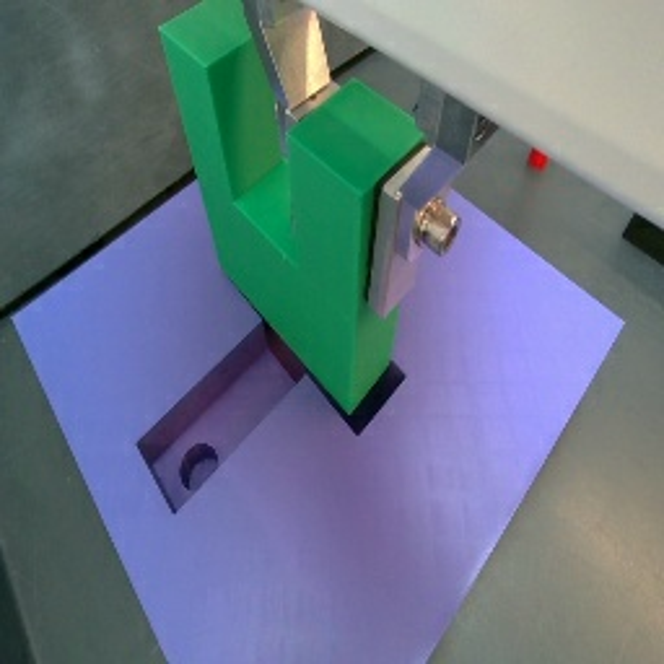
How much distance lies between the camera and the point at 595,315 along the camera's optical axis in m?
0.21

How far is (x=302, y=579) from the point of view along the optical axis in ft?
0.52

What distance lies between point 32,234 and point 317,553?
27.0 cm

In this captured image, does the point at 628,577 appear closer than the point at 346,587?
No

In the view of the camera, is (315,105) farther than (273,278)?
No

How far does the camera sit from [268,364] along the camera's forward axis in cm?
22.6

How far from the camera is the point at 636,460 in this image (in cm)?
22.8

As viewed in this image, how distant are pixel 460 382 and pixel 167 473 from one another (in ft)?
0.48

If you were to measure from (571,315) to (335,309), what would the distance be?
0.443ft

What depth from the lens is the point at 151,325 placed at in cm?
21.4

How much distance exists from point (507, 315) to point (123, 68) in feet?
1.01

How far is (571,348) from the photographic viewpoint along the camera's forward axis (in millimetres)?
199

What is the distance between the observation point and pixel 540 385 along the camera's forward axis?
191 millimetres

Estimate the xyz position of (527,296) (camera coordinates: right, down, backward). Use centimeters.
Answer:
(10.8, -1.5, -21.4)

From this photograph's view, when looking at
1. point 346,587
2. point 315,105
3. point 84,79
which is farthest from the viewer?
point 84,79

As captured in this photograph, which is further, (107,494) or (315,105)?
(107,494)

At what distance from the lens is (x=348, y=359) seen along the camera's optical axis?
163mm

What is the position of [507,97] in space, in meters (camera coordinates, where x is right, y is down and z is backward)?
(0.030, -0.029, -0.065)

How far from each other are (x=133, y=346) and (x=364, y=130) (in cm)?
14.8

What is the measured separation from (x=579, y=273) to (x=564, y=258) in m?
0.01

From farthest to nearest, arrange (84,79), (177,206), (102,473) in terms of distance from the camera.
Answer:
(84,79) > (177,206) > (102,473)

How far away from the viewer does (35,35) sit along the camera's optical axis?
28.3 cm

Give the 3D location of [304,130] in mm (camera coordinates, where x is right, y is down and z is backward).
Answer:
(-6, -47, -125)
